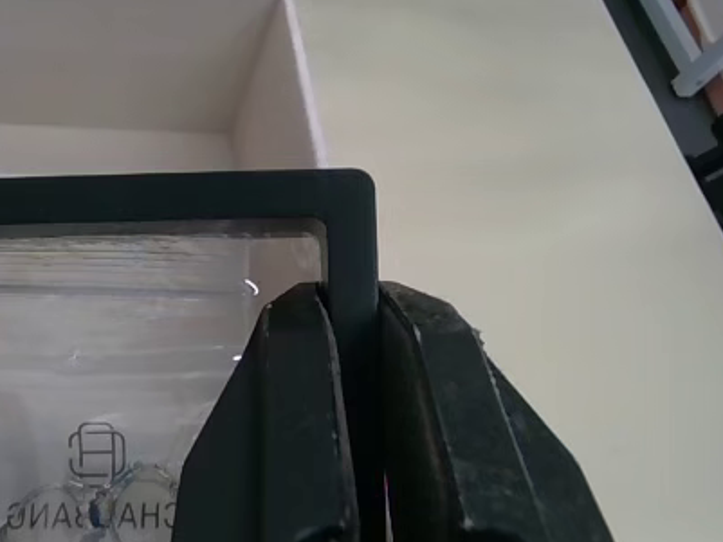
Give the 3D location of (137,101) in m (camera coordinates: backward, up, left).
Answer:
(-0.172, 0.043, 0.056)

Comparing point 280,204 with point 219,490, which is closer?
point 219,490

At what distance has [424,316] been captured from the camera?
3.38 inches

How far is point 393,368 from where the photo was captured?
0.085 m

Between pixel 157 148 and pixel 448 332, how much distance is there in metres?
0.127

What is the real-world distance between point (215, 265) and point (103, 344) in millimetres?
20

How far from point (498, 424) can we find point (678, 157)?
0.238 meters

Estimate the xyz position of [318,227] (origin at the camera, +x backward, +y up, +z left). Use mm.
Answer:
(-99, 6, 6)

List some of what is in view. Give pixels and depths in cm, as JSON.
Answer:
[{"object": "display case", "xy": [112, 402], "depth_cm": 10.0}]

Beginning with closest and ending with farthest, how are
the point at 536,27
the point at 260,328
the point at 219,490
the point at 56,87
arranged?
the point at 219,490 → the point at 260,328 → the point at 56,87 → the point at 536,27

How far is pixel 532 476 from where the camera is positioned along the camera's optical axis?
6.4 cm

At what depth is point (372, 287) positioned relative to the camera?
0.314ft

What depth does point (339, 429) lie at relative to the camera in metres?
0.065

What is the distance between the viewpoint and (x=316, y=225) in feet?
0.324

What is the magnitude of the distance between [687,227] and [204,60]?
0.589 ft

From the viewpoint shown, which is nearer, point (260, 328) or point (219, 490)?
point (219, 490)

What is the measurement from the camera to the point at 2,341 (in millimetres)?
99

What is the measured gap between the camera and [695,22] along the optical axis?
57.79 inches
